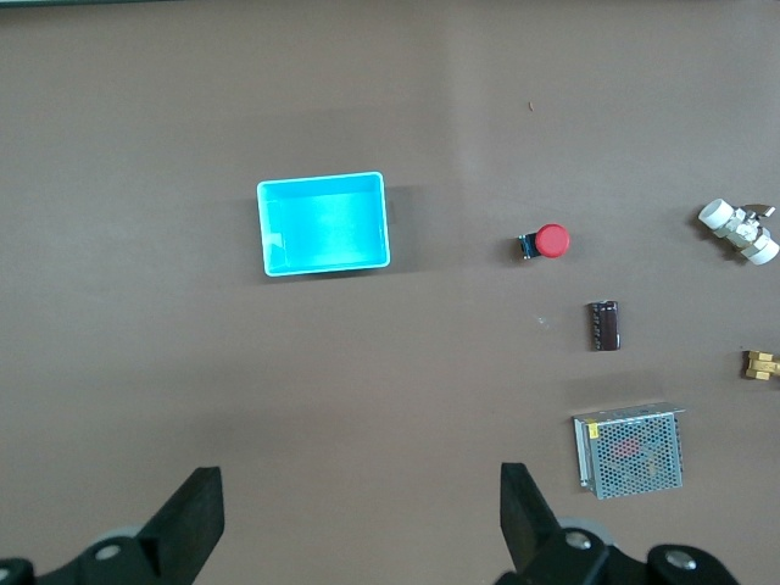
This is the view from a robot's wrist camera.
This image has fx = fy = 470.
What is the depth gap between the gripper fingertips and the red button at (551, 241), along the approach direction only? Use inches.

14.8 in

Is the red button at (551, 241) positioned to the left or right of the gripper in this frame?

right

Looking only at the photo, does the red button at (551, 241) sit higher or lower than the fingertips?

higher

